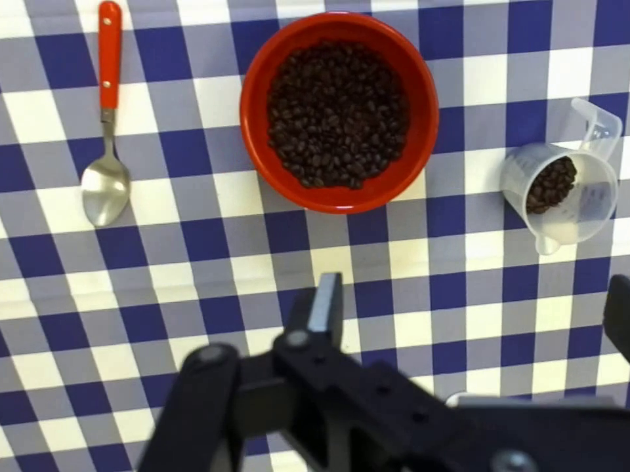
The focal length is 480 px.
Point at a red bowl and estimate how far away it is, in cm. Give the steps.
Position in the image: (347, 27)
Opposite edges: (240, 113), (438, 113)
Span in pixels = 438 - 240 = 198 px
Real span ~ 16.2 cm
Distance = focal length * real span / span in pixels = 480 * 16.2 / 198 = 39.3 cm
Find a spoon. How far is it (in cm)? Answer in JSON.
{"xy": [105, 179], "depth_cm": 44.7}
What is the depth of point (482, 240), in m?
0.506
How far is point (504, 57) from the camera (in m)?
0.443
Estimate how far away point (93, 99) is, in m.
0.426
